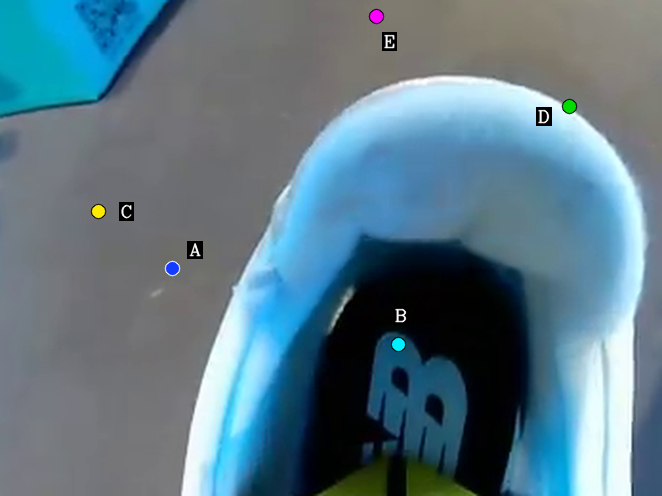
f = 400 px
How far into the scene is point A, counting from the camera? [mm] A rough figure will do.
161
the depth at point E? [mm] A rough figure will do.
204
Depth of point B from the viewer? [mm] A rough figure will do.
96
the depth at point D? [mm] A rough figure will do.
177
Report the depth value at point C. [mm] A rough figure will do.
174
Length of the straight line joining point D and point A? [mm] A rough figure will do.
208
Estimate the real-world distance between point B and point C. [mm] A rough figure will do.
159
